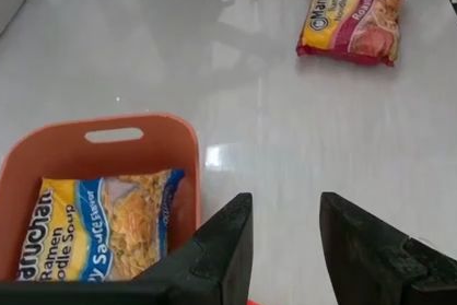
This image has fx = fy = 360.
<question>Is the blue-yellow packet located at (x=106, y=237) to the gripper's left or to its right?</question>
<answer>Left for the blue-yellow packet located at (x=106, y=237).</answer>
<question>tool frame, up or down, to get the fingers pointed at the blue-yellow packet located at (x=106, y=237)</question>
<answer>Move the gripper down.</answer>
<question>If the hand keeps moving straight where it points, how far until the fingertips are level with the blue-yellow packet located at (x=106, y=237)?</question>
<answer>Approximately 10.5 centimetres.</answer>
